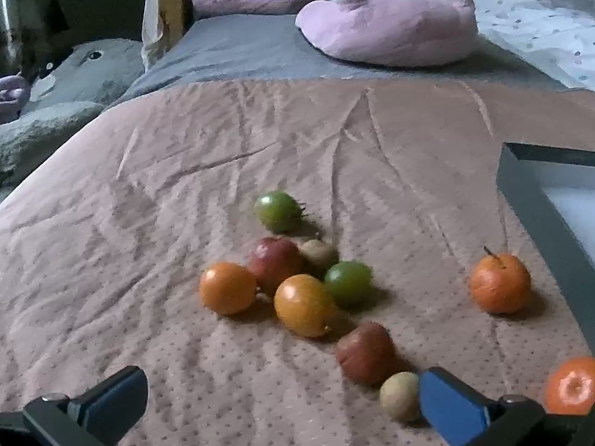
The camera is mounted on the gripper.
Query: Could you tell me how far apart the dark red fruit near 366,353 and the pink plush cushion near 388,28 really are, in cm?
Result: Just about 58.2 centimetres.
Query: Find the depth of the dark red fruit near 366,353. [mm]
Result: Roughly 213 millimetres from the viewpoint.
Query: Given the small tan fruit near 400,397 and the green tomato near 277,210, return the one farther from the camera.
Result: The green tomato sits farther back.
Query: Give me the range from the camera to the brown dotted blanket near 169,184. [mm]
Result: The depth is 383 millimetres.
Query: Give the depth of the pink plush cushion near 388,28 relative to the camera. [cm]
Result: Close to 59.9 centimetres.
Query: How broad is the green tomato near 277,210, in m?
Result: Roughly 0.038 metres.
